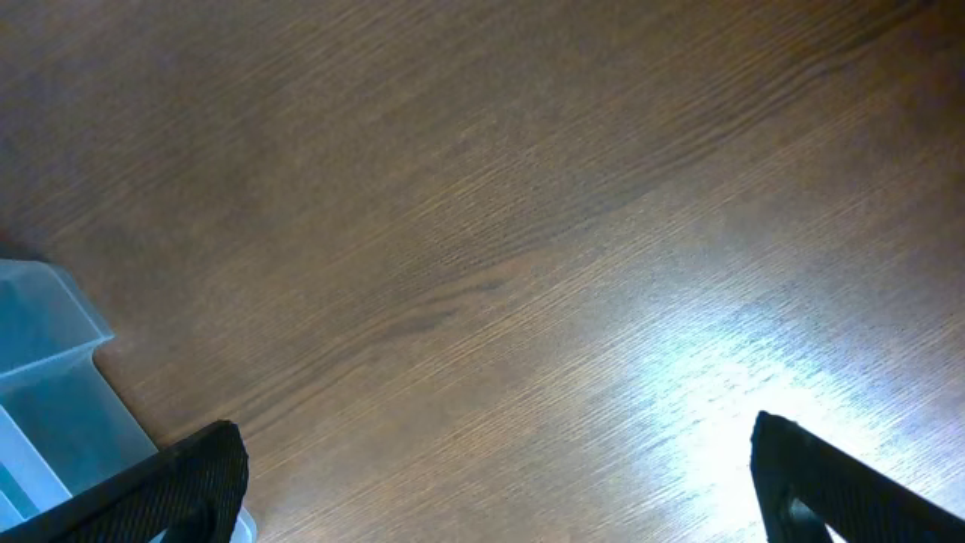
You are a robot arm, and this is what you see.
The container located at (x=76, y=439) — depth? 11.3 inches
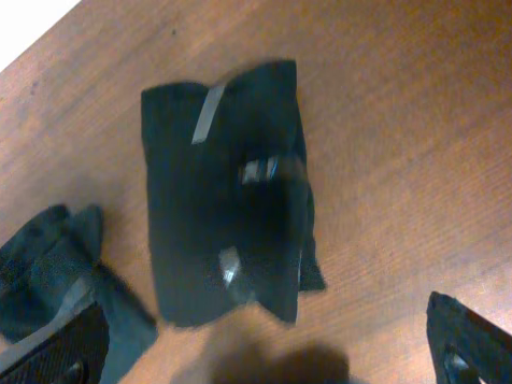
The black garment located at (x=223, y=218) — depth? 9.0 inches
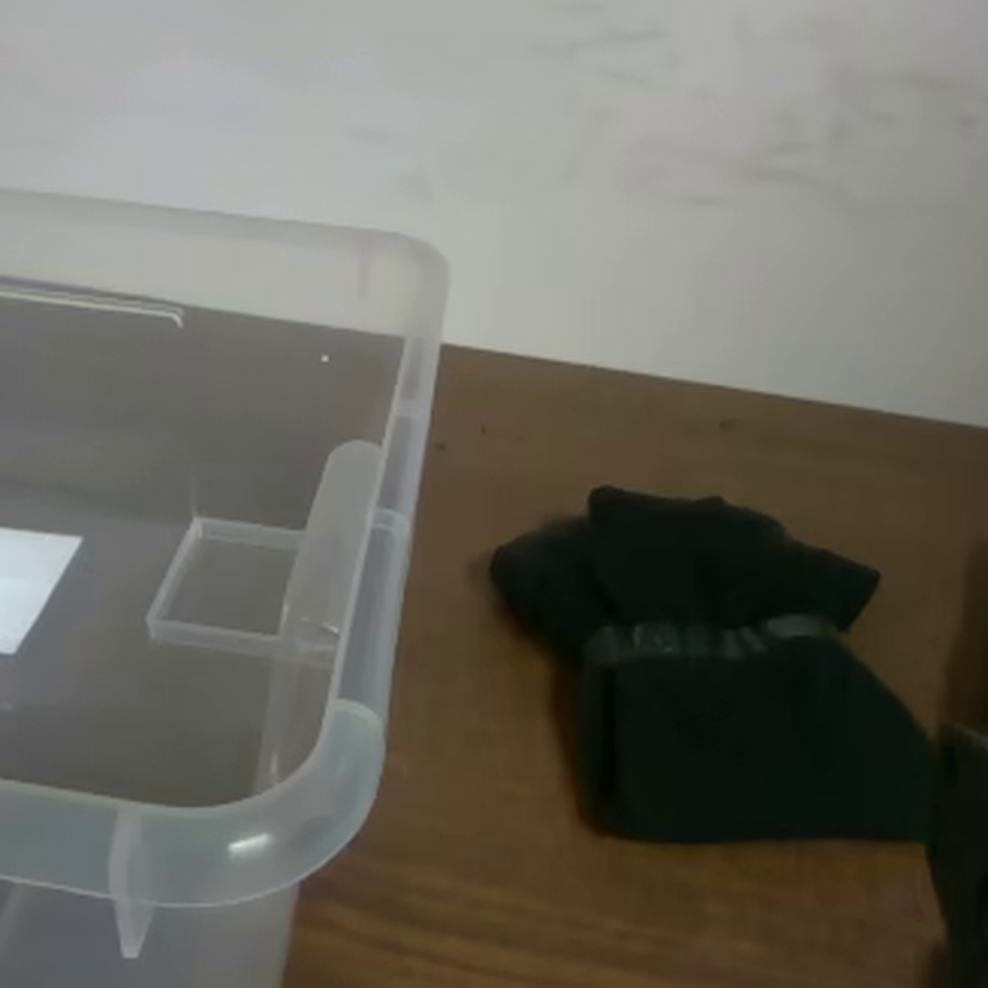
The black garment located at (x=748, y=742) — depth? 12.2 inches
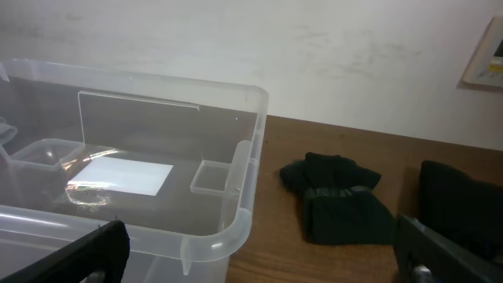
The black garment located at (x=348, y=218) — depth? 12.2 inches
